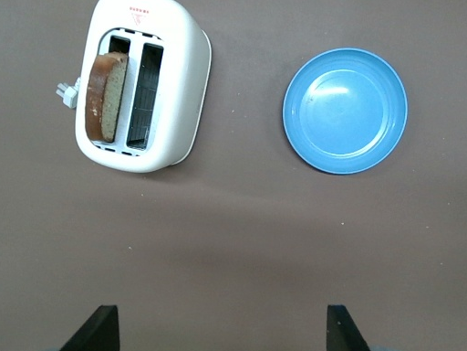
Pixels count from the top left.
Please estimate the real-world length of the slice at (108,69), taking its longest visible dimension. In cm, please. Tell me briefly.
Measured along its longest side, the slice at (108,69) is about 10.2cm.
